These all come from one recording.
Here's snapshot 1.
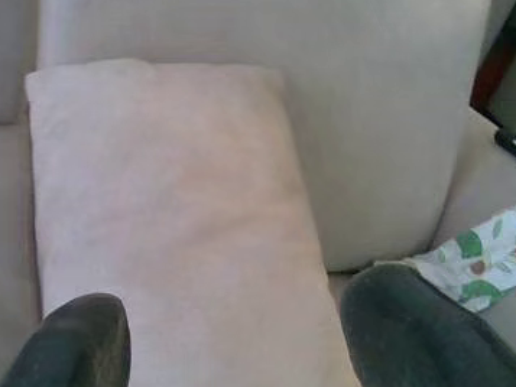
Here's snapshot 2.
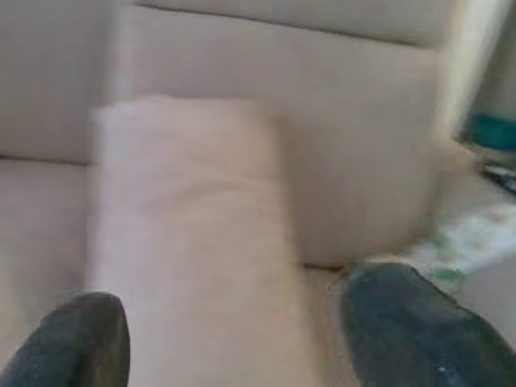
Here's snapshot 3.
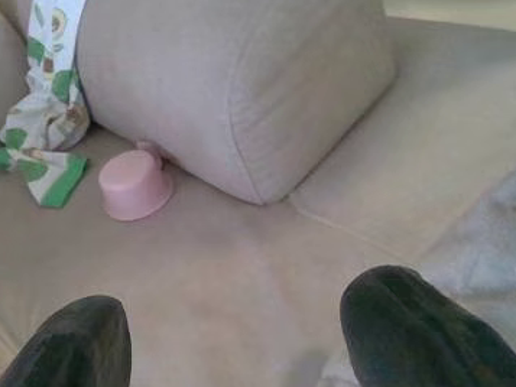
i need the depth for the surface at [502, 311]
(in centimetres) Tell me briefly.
Approximately 33.7 cm.

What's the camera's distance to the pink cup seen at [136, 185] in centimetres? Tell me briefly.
I'd estimate 59.6 cm.

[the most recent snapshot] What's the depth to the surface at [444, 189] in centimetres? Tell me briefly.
Close to 50.9 cm.

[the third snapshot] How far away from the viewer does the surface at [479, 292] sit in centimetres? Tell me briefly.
It's roughly 34.7 cm from the lens.

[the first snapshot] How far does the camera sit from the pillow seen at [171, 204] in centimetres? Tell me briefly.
Around 50.4 cm.

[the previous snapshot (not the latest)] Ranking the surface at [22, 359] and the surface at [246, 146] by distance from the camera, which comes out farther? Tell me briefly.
The surface at [246, 146].

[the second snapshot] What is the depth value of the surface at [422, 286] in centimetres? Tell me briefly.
Roughly 9.4 cm from the viewpoint.

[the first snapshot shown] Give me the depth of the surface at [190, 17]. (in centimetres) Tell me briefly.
It's 66.4 cm away.

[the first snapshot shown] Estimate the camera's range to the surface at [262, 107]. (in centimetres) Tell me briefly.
Somewhere near 62.6 cm.

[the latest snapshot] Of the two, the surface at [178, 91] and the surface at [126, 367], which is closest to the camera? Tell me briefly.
Going with the surface at [126, 367].

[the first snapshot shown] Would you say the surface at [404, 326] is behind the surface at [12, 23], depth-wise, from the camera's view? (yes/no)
no

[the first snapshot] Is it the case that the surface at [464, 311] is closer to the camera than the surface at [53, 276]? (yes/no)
yes

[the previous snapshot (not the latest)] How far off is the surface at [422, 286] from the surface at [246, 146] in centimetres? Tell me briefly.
It's about 78.2 cm.

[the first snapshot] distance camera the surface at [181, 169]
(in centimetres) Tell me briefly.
It's roughly 52.7 cm from the lens.

